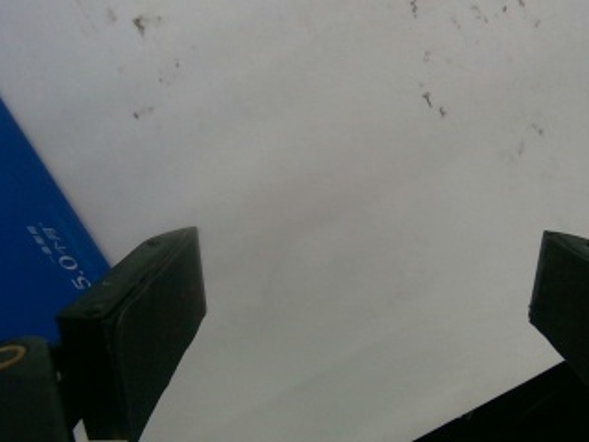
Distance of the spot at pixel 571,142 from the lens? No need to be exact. ~196 millimetres
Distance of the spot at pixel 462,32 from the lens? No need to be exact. ~192 millimetres
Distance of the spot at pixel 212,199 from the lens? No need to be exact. ~204 millimetres
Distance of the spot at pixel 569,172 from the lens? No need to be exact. ~198 millimetres
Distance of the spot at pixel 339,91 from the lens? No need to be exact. ~197 millimetres
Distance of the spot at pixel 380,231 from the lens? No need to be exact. ~204 millimetres
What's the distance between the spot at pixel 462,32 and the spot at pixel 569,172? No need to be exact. ~91 millimetres
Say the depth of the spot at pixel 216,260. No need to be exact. ~208 millimetres
